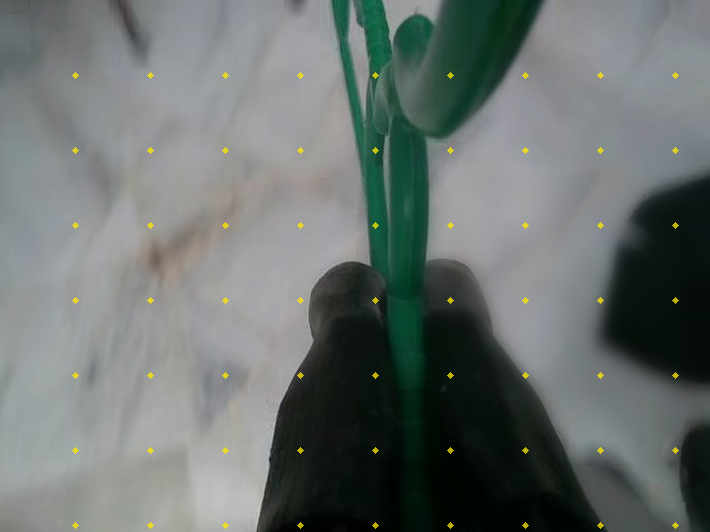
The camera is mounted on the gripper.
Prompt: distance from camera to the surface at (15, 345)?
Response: The camera is 79.5 cm from the surface at (15, 345).

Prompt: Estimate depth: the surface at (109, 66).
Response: It's 82.3 cm away.

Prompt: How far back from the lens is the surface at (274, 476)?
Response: 6.0 cm.

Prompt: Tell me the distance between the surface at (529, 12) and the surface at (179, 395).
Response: Looks like 75.6 cm.

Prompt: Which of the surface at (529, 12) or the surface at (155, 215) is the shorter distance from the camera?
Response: The surface at (529, 12), it seems.

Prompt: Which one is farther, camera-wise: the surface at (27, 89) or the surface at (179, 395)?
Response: Looks like the surface at (27, 89).

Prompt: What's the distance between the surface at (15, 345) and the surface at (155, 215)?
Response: ~34.2 cm

